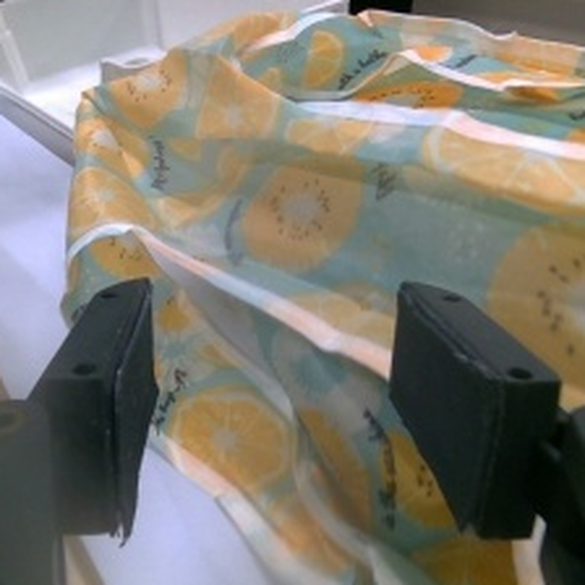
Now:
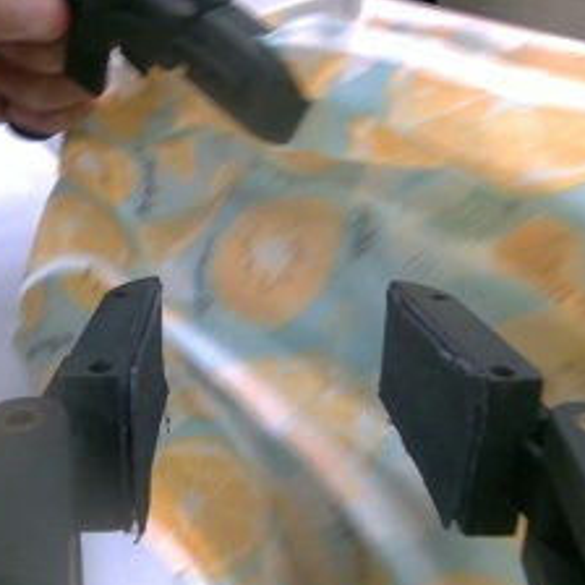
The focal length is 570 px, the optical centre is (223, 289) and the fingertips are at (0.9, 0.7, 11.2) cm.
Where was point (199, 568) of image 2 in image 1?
[236, 489]
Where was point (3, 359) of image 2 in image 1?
[49, 324]
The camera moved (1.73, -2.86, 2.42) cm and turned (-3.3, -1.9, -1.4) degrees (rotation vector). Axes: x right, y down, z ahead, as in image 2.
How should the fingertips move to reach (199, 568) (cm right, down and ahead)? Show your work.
Match in image 1: (236, 489)
Lens distortion: small
Without the rotation = (236, 489) rotated by (3.3, 1.9, 1.4) degrees = (250, 454)
Shift in y = 454 - 568 = -114 px
Pixels from centre = 454 - 289 = 165 px
Depth = (focal length * move down - pixels from centre * move ahead) / shift = (570 * (-2.86) - 165 * 2.42) / (-114) = (-1630.2 - 399.3) / (-114) = -2029.5 / (-114) = 17.8 cm
Right of the camera = (x - centre x) * depth / focal length = (199 - 223) * 17.8 / 570 = -0.7 cm
Down from the camera = (y - centre y) * depth / focal length = (568 - 289) * 17.8 / 570 = 8.7 cm
From the fingertips = (right, down, depth) - fingertips = (-0.7, 8.7, 17.8) - (0.9, 0.7, 11.2) = (-1.6, 8.0, 6.6) cm
Would closing now pinch that exact spot? no
